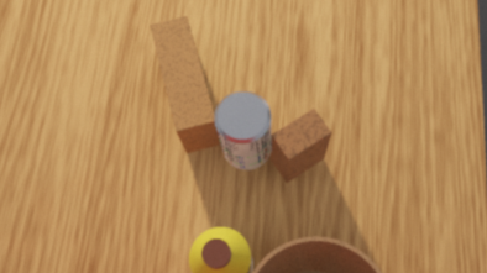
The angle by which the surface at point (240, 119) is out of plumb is 90 deg.
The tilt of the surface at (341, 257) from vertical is 8 deg.
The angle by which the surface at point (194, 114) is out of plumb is 90 deg.
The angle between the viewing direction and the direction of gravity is 19 deg.
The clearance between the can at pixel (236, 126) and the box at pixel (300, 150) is 0.5 centimetres.
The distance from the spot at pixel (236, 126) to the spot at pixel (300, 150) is 7.9 centimetres.
